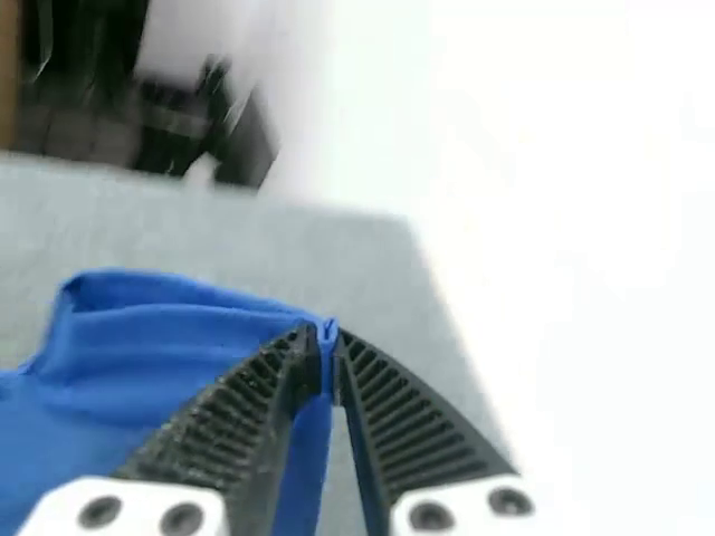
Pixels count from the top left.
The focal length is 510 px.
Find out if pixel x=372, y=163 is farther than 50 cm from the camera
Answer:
yep
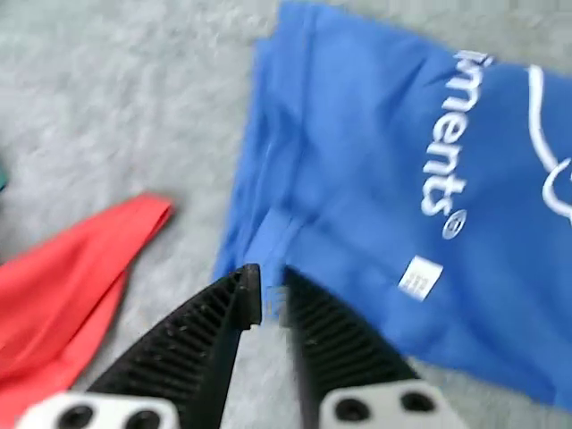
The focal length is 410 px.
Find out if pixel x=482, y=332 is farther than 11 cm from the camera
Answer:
yep
